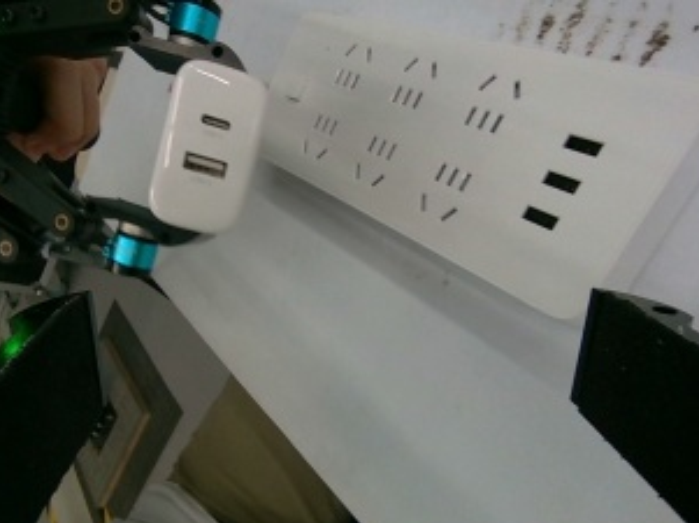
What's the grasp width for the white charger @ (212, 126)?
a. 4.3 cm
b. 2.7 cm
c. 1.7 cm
b. 2.7 cm
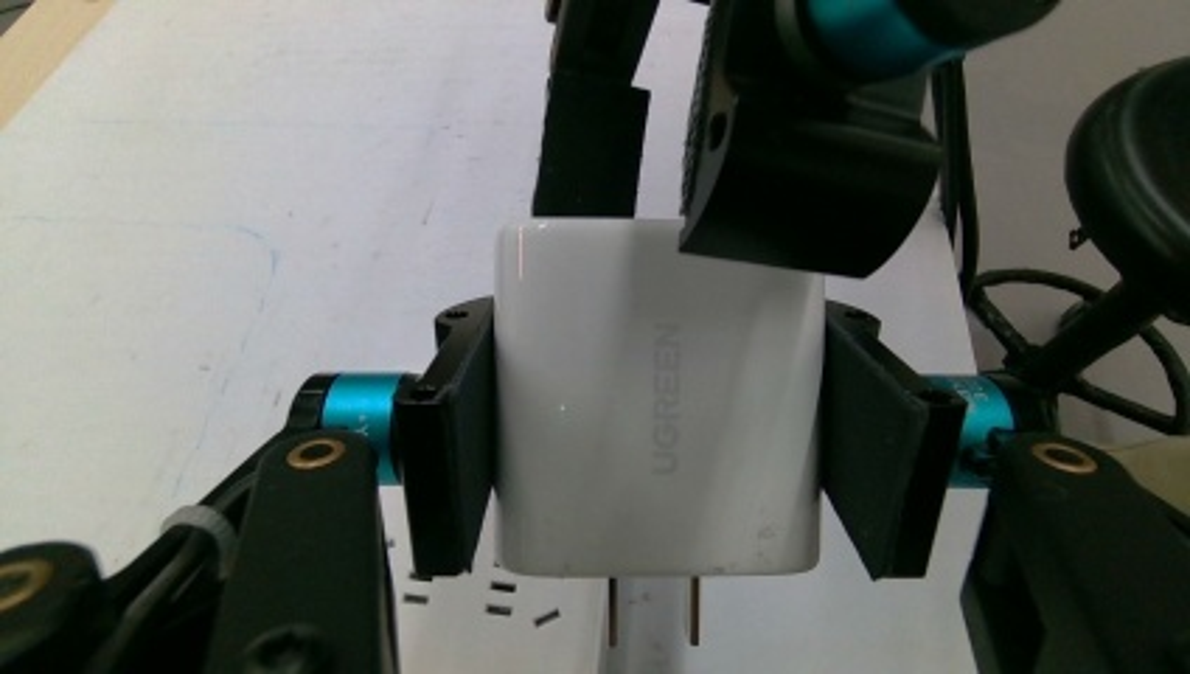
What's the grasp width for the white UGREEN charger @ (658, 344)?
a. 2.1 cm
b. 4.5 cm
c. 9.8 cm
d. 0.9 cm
b. 4.5 cm
